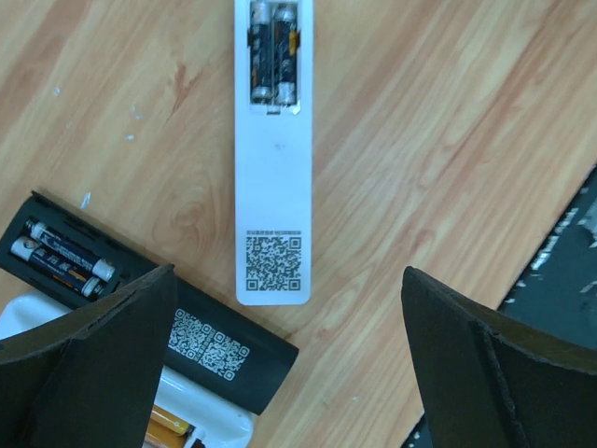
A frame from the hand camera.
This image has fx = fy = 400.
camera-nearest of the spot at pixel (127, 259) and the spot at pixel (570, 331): the spot at pixel (127, 259)
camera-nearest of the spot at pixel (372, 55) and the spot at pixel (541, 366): the spot at pixel (541, 366)
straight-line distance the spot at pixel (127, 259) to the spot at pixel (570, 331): 238 mm
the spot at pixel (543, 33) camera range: 212 mm
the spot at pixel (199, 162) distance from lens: 200 mm
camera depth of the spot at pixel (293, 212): 185 mm
